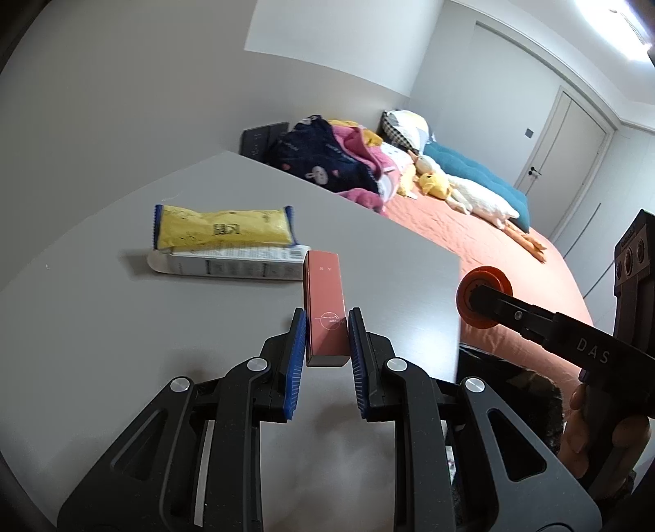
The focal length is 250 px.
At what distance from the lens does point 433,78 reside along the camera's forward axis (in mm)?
2005

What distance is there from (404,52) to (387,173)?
1.206 meters

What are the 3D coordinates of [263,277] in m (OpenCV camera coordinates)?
(-0.065, 0.017, 0.246)

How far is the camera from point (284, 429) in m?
0.151

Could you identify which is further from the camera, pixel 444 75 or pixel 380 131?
pixel 444 75

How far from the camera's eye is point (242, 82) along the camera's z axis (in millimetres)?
374

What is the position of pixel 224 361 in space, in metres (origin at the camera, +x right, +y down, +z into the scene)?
(-0.083, 0.081, 0.177)

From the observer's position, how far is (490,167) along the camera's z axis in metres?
2.276

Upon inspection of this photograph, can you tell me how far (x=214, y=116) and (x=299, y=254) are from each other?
1.092ft

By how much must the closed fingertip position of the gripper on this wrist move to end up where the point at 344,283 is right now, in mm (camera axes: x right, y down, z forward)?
(18, -9, 146)

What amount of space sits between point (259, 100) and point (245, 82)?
0.231 feet

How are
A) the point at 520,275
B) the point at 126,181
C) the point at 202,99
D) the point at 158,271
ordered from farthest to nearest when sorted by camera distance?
1. the point at 520,275
2. the point at 202,99
3. the point at 126,181
4. the point at 158,271

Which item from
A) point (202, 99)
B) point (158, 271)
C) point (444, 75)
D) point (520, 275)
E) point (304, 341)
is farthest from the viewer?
point (444, 75)

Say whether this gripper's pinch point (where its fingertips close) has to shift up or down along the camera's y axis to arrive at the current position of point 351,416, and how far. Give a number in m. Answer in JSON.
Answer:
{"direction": "down", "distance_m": 0.089}

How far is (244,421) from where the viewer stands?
55 mm

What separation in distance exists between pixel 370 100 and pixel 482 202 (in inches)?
34.51

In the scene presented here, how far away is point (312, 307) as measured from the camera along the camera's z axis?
122mm

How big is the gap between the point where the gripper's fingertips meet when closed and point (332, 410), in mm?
92

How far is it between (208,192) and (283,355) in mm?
328

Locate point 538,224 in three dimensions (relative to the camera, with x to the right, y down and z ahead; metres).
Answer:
(2.611, -0.453, 2.319)

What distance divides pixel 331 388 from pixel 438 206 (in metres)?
1.292

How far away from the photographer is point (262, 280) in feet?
0.817

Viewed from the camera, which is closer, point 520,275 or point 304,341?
point 304,341

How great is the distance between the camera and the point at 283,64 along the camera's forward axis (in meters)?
0.433

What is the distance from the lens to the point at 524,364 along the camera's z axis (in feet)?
2.349

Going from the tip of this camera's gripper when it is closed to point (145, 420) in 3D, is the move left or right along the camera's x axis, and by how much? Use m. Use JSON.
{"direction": "left", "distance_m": 0.053}

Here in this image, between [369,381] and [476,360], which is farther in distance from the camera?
[476,360]
